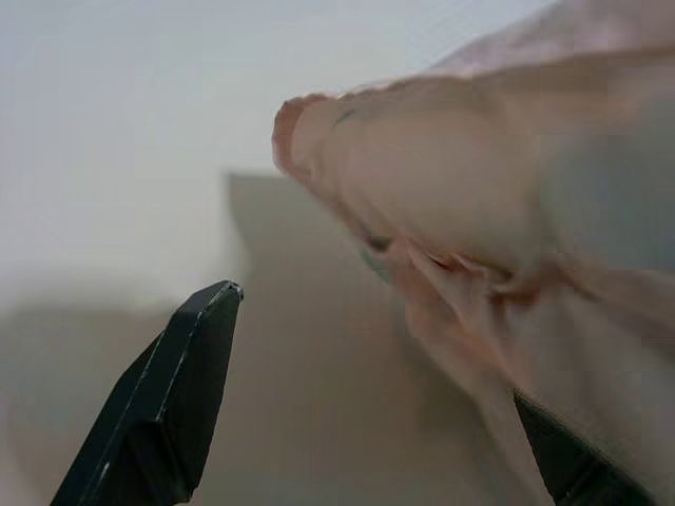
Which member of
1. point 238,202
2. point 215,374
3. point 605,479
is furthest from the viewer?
point 238,202

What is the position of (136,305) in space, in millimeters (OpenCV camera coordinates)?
(-67, 18, 141)

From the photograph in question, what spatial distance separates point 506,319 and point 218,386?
0.202 feet

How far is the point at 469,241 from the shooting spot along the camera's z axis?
9.1 cm

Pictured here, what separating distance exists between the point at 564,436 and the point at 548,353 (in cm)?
1.5

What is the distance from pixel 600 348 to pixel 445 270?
0.124 ft

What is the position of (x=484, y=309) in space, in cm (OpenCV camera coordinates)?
(3.0, 1.2, 9.0)

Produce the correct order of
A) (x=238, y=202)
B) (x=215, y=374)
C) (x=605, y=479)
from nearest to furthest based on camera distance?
(x=605, y=479)
(x=215, y=374)
(x=238, y=202)

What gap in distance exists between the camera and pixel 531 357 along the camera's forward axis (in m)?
0.081

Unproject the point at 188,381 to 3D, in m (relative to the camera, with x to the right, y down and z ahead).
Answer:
(-0.027, 0.023, 0.077)

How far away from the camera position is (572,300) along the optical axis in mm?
74

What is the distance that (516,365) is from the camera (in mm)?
84

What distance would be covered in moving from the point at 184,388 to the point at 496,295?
62 mm

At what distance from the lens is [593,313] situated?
0.072 meters

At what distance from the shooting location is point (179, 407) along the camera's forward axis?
0.241 feet

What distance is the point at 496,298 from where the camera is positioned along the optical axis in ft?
0.287

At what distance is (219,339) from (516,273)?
0.064 meters

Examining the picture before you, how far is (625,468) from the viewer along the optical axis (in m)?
0.068

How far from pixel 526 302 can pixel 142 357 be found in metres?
0.071

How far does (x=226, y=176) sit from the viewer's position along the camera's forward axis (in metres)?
0.189

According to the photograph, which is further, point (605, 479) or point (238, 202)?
point (238, 202)

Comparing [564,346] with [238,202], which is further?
[238,202]

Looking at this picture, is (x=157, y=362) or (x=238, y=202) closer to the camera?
(x=157, y=362)
